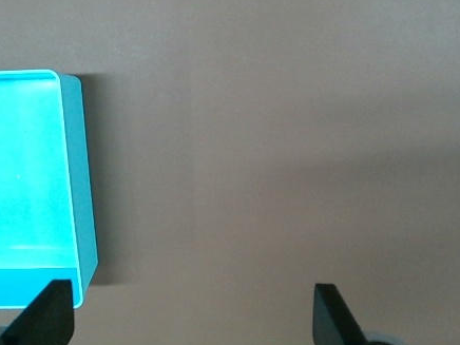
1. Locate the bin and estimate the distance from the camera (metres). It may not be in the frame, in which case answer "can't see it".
column 78, row 169, 0.570 m
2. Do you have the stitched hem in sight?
No.
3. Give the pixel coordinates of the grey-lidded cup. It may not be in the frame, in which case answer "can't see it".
can't see it
